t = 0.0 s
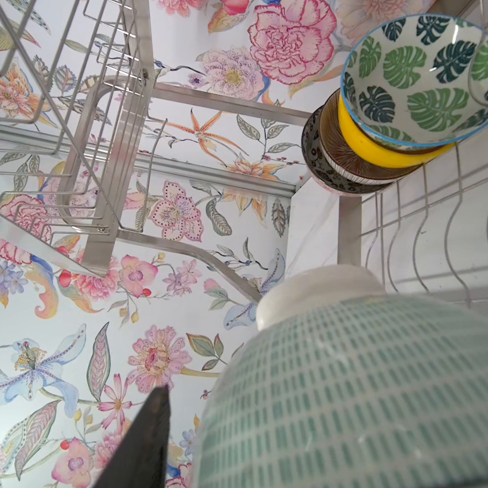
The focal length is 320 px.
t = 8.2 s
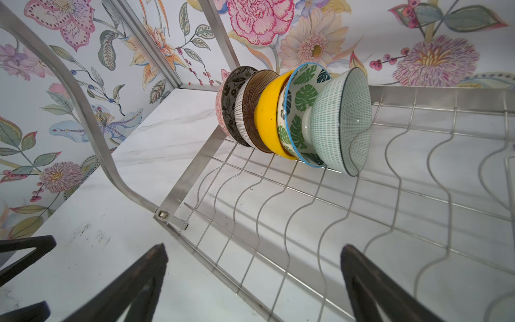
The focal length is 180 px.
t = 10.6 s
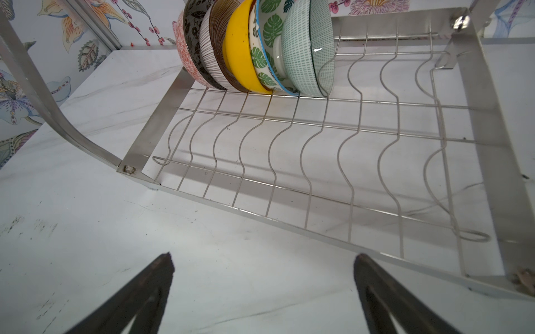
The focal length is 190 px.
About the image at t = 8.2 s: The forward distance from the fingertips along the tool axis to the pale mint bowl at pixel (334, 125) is 3.8 inches.
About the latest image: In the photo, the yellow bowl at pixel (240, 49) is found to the left of the gripper.
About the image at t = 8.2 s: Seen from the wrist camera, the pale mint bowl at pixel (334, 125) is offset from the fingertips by 2.9 inches right.
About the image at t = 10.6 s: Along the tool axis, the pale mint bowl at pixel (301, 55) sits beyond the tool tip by 6.0 inches.
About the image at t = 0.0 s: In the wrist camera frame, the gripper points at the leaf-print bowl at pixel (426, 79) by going up.
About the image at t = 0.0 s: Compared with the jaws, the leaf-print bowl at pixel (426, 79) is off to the right.
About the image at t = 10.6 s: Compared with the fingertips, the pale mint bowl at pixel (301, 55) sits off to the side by 1.5 inches right.
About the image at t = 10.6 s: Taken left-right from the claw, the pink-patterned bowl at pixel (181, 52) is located 4.2 inches left.
